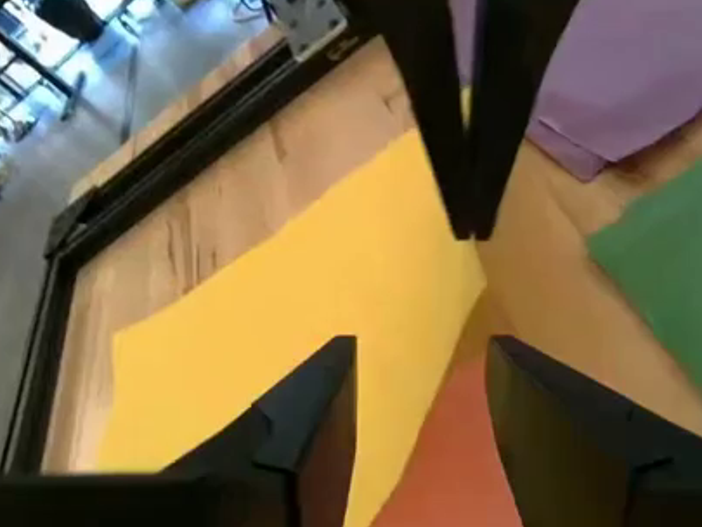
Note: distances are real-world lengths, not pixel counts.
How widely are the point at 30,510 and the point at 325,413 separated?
0.132 ft

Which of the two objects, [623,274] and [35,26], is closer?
[623,274]

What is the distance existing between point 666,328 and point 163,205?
1.346ft

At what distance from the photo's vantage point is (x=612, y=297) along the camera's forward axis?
0.212m

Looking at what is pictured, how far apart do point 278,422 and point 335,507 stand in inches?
0.80

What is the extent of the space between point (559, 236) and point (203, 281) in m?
0.242

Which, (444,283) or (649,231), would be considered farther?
(444,283)

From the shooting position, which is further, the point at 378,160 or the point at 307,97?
the point at 307,97

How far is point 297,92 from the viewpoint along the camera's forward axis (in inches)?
18.10

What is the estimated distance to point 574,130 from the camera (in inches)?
10.40

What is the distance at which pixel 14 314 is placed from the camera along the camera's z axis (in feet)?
8.809

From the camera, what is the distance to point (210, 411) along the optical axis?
12.21 inches

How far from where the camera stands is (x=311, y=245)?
1.117 ft

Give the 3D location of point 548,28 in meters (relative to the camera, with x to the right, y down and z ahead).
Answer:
(0.038, -0.045, 0.107)

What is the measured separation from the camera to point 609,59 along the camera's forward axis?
275 mm

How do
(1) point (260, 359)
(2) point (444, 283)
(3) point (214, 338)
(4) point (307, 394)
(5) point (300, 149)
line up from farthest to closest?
1. (5) point (300, 149)
2. (3) point (214, 338)
3. (1) point (260, 359)
4. (2) point (444, 283)
5. (4) point (307, 394)

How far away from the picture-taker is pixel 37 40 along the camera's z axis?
11.606ft

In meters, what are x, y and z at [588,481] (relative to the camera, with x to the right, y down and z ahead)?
(0.029, 0.027, 0.067)

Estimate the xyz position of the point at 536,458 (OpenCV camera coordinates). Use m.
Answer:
(0.028, 0.029, 0.082)

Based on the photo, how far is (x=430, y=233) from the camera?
28.8 centimetres

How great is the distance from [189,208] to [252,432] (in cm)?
41.4

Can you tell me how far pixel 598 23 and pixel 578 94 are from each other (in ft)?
0.170

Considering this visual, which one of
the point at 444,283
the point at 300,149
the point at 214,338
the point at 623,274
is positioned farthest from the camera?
the point at 300,149
